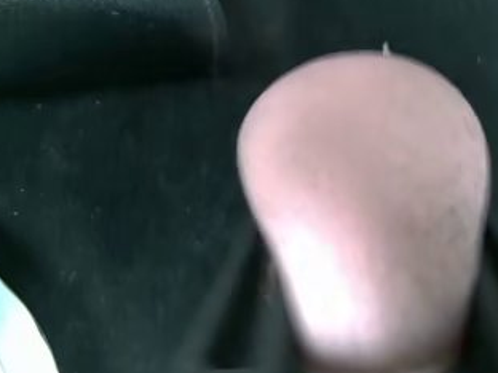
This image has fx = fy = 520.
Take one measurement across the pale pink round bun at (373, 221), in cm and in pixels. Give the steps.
True span ≈ 4.2 cm
Edges: (273, 257), (487, 182)
Span in the image = √((487 − 273)² + (257 − 182)²) = 227 px
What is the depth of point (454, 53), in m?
0.168
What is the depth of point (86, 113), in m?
0.128
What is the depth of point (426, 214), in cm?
8.6
